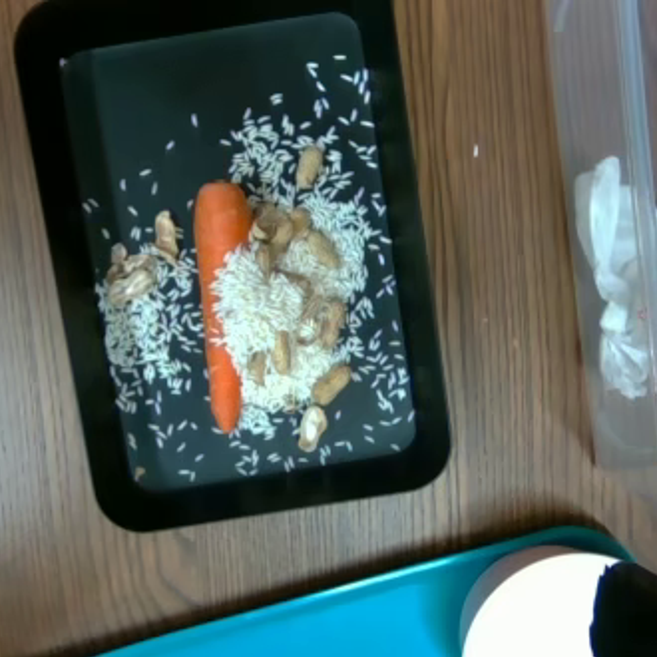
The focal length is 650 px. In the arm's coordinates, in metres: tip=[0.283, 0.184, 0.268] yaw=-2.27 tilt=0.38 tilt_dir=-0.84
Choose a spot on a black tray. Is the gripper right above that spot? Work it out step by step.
Black tray: at (112, 100)
Spot straight below the gripper: (260, 384)
Offset right in the picture: about -0.081 m
Offset up in the picture: about 0.154 m
Picture right, in the arm's axes = (cos(yaw), sin(yaw)) = (cos(-2.27), sin(-2.27)) = (-0.644, -0.765)
Picture up, in the arm's axes = (-sin(yaw), cos(yaw)) = (0.765, -0.644)
Move = offset right * picture right + offset up * picture up = -0.081 * (-0.644, -0.765) + 0.154 * (0.765, -0.644) = (0.170, -0.037) m
Target = tip + move = (0.283, 0.184) + (0.170, -0.037) = (0.453, 0.147) m
Length of the move = sqrt(0.170^2 + (-0.037)^2) = 0.174 m
Lined up (within 0.02 m)? 0.174 >= 0.02, so no
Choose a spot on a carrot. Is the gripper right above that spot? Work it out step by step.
Carrot: at (221, 212)
Spot straight below the gripper: (260, 384)
Offset right in the picture: about -0.021 m
Offset up in the picture: about 0.090 m
Picture right, in the arm's axes = (cos(yaw), sin(yaw)) = (cos(-2.27), sin(-2.27)) = (-0.644, -0.765)
Picture up, in the arm's axes = (-sin(yaw), cos(yaw)) = (0.765, -0.644)
Move = offset right * picture right + offset up * picture up = -0.021 * (-0.644, -0.765) + 0.090 * (0.765, -0.644) = (0.082, -0.042) m
Target = tip + move = (0.283, 0.184) + (0.082, -0.042) = (0.365, 0.142) m
Length of the move = sqrt(0.082^2 + (-0.042)^2) = 0.092 m
Lined up (within 0.02 m)? 0.092 >= 0.02, so no
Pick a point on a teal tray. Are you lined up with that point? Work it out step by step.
Teal tray: at (347, 650)
Spot straight below the gripper: (260, 384)
Offset right in the picture: about 0.052 m
Offset up in the picture: about -0.159 m
Picture right, in the arm's axes = (cos(yaw), sin(yaw)) = (cos(-2.27), sin(-2.27)) = (-0.644, -0.765)
Picture up, in the arm's axes = (-sin(yaw), cos(yaw)) = (0.765, -0.644)
Move = offset right * picture right + offset up * picture up = 0.052 * (-0.644, -0.765) + (-0.159) * (0.765, -0.644) = (-0.155, 0.063) m
Target = tip + move = (0.283, 0.184) + (-0.155, 0.063) = (0.128, 0.247) m
Length of the move = sqrt((-0.155)^2 + 0.063^2) = 0.167 m
Lined up (within 0.02 m)? 0.167 >= 0.02, so no
